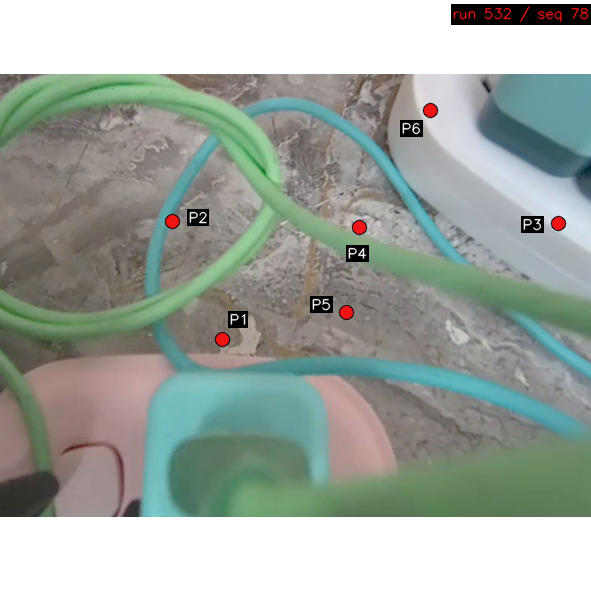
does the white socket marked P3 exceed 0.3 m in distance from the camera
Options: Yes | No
No

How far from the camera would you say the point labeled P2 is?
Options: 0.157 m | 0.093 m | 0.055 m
0.157 m

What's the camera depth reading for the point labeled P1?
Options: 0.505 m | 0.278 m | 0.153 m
0.153 m

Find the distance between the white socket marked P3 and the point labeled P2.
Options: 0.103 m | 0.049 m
0.103 m

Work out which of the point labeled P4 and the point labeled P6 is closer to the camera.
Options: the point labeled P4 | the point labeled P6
the point labeled P6

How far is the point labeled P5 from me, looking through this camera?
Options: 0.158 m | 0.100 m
0.158 m

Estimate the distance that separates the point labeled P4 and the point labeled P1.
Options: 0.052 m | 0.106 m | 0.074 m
0.052 m

